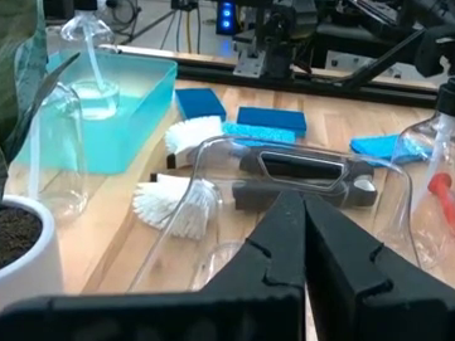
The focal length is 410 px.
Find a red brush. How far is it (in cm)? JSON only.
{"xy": [440, 180], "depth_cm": 35.5}
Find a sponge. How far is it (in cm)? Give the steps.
Pixel: (197, 100)
Edges: (177, 103), (220, 104)
Size in the image = √((220 - 177)² + (104 - 103)²) = 43 px
Physical size ≈ 6.7 cm
Distance from the camera = focal length × physical size / size in the image = 410 × 6.7 / 43 = 63.9 cm
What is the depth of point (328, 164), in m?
0.368
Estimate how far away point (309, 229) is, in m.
0.085
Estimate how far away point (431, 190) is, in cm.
36.3
